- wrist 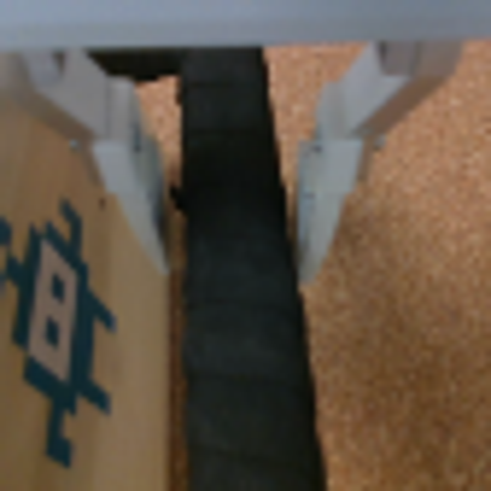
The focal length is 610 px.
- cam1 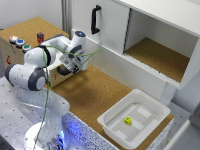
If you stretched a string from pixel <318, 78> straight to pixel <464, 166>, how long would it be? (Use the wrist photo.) 11.1 cm
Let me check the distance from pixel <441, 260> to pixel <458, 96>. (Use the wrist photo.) 11.2 cm
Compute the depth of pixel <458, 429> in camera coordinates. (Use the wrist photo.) 28.3 cm
